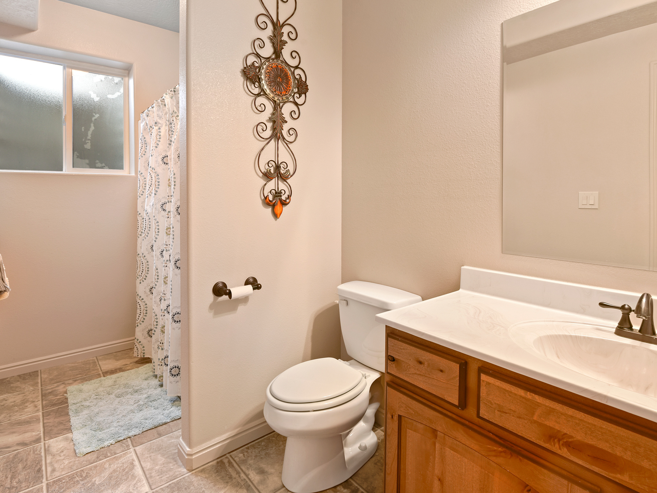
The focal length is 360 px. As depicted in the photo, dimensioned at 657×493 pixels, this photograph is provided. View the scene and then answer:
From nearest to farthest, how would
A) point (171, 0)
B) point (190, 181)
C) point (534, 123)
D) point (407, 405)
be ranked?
point (407, 405), point (534, 123), point (190, 181), point (171, 0)

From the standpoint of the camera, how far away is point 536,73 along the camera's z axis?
1.31 meters

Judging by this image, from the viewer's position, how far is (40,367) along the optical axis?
103 inches

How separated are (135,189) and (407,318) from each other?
2608 mm

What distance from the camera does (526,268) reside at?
1.38m

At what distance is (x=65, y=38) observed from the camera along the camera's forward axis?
254 centimetres

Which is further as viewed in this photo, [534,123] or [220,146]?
[220,146]

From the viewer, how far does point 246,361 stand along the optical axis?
70.9 inches

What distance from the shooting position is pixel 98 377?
8.19 ft

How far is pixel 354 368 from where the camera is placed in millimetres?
1681

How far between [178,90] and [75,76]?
140 centimetres

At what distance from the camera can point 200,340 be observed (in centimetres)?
163

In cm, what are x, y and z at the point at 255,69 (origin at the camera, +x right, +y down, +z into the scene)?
(-35, -85, 172)

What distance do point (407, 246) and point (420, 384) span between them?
83 cm

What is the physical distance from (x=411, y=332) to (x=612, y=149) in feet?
2.87

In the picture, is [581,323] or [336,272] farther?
[336,272]

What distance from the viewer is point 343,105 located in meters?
2.09

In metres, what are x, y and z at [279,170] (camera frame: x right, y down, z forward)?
(-0.25, -0.39, 1.85)

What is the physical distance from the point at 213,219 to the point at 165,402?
1.31 metres

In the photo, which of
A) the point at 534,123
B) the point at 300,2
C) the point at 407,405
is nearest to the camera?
the point at 407,405

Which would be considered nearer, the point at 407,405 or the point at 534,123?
the point at 407,405

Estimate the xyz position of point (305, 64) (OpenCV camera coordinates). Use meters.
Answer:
(-0.12, -0.98, 1.92)

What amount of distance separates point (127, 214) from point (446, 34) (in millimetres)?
2594
